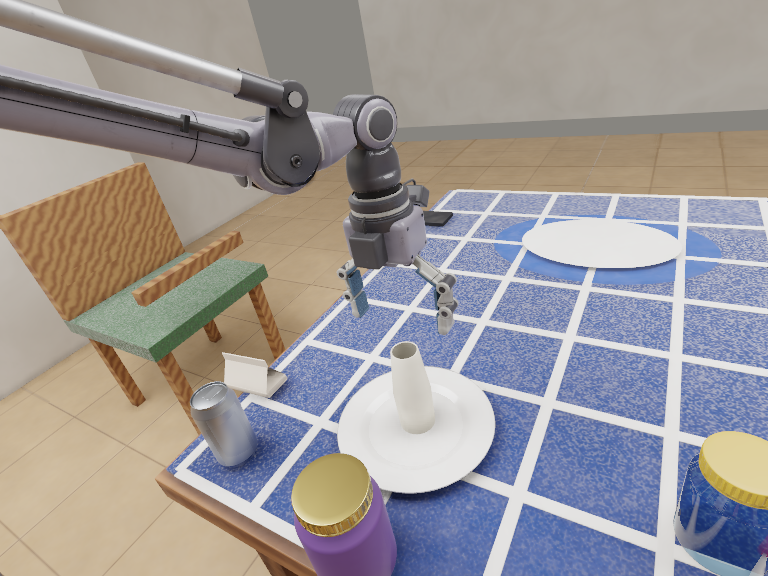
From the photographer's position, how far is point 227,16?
3459 mm

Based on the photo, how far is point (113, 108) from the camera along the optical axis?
281mm

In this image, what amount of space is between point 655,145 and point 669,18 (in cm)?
121.2

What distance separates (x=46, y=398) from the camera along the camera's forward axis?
209.4 cm

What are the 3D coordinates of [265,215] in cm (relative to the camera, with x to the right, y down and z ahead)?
(-98.2, -60.1, 369.4)

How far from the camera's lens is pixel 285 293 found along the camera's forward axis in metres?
2.541

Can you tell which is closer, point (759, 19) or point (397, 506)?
point (397, 506)

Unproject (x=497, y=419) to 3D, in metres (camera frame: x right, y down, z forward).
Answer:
(0.158, 0.183, 0.621)

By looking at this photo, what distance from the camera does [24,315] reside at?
2.177m

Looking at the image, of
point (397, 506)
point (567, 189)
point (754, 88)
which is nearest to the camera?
point (397, 506)

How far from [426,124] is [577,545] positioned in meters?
5.368

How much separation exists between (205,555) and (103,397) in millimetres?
1074

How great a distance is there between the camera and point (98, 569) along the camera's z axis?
4.380ft

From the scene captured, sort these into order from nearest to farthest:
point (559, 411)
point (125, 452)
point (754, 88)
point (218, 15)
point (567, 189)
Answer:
point (559, 411) → point (125, 452) → point (567, 189) → point (218, 15) → point (754, 88)

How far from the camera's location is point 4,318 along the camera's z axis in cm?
211.0

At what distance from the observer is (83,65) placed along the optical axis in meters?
2.248

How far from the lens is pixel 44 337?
2.263 m

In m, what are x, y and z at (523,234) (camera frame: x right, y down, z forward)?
(0.331, -0.127, 1.058)

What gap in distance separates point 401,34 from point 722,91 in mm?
3132

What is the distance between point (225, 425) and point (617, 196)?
106.6cm

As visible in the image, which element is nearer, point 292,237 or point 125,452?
point 125,452

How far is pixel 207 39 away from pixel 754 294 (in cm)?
374.3
